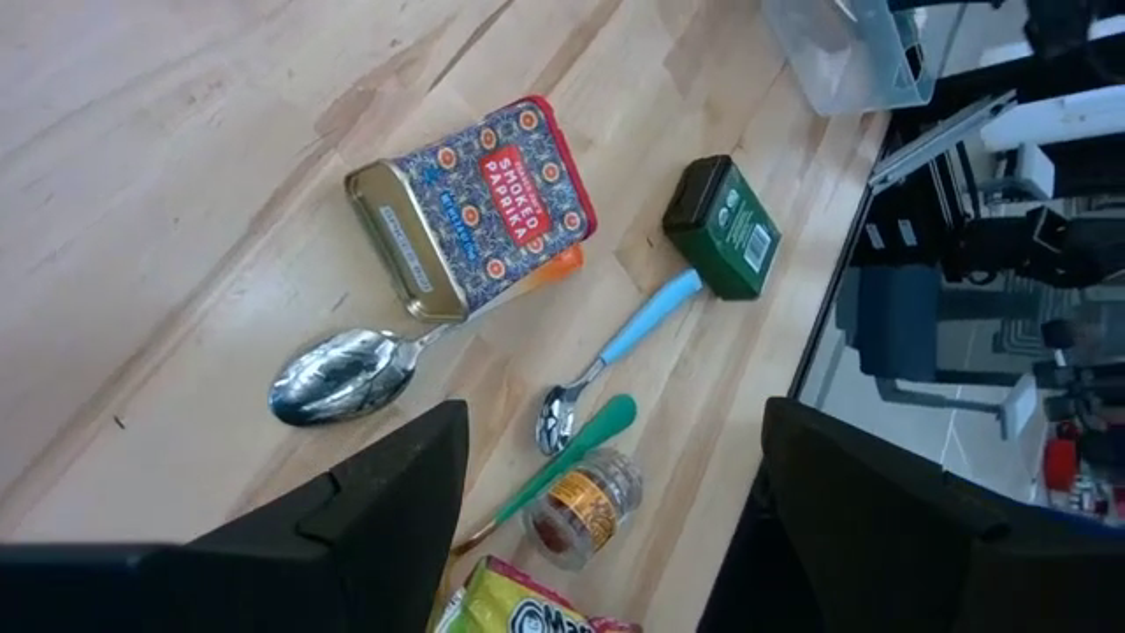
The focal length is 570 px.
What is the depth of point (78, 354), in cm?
17.3
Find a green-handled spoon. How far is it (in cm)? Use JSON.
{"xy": [610, 421], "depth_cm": 32.8}
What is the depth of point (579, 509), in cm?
26.8
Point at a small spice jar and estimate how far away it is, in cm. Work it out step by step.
Pixel: (575, 516)
Edges: (539, 550), (632, 464)
Size in pixels = √((632 − 539)² + (550 − 464)²) = 127 px
True size ≈ 6.3 cm
Depth = focal length × true size / size in pixels = 570 × 6.3 / 127 = 28.3 cm
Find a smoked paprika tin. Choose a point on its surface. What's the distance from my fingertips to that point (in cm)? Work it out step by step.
Where the fingertips would meet: pixel (620, 421), depth ≈ 11.0 cm
Smoked paprika tin: pixel (475, 208), depth ≈ 21.5 cm
Forward = object depth − fingertip depth = 21.5 − 11.0 = 10.5 cm
Right of the fingertips ≈ -4.5 cm
Down from the fingertips ≈ -6.2 cm
Straight-line distance = √(forward² + right² + down²) = √(10.5² + (-4.5)² + (-6.2)²) = 13.0 cm
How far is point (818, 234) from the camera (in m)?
0.51
